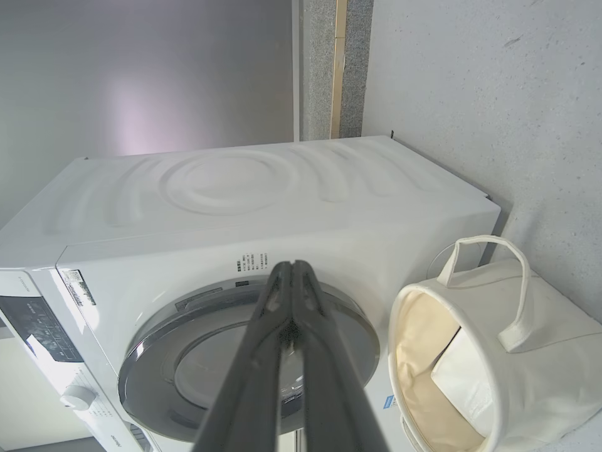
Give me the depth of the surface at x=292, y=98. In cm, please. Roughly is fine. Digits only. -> 125
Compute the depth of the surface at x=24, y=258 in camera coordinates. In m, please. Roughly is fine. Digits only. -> 0.40
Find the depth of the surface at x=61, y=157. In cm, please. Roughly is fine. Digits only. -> 112
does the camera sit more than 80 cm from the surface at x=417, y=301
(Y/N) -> N.
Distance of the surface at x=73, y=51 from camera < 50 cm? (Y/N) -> N.
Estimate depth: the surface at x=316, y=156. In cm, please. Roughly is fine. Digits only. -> 72
